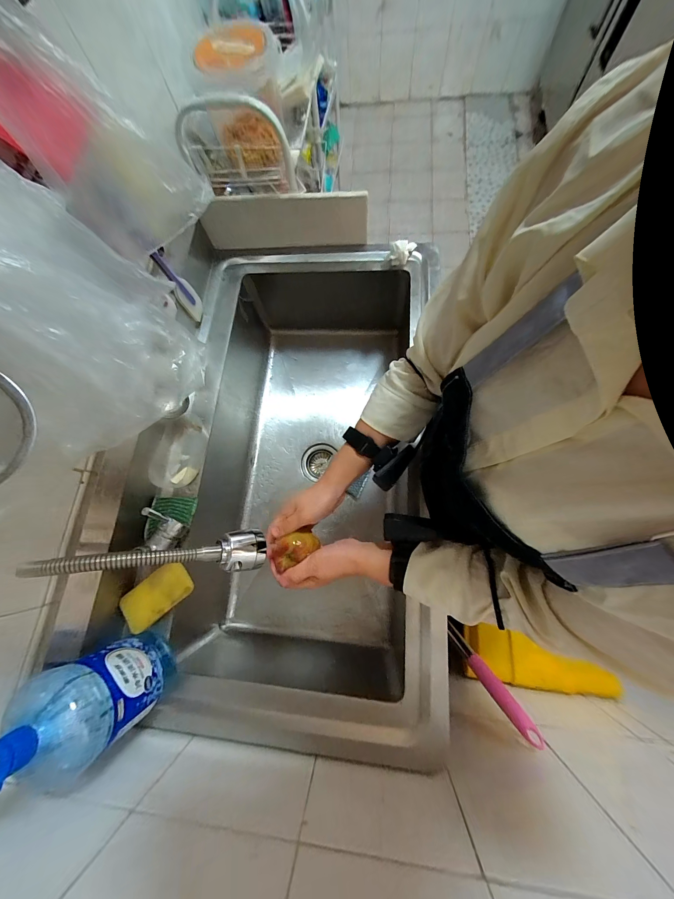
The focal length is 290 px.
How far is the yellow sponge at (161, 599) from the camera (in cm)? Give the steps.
Opposite edges: (125, 622), (187, 570)
Actual size ≈ 13.9 cm
Size in pixels = sqrt((187 - 125)^2 + (622 - 570)^2) = 81 px
Distance = focal length * actual size / size in pixels = 290 * 13.9 / 81 = 49.8 cm
